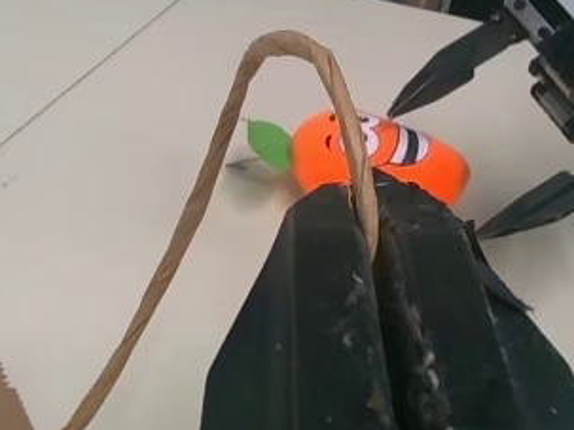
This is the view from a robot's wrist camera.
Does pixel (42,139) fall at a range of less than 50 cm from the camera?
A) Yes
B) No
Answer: A
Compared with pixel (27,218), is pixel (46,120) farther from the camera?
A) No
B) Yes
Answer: B
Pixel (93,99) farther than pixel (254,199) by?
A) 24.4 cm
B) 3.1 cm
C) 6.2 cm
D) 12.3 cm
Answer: C
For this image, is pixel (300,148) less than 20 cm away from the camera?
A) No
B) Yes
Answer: A
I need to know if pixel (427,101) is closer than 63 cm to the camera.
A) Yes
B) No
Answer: A
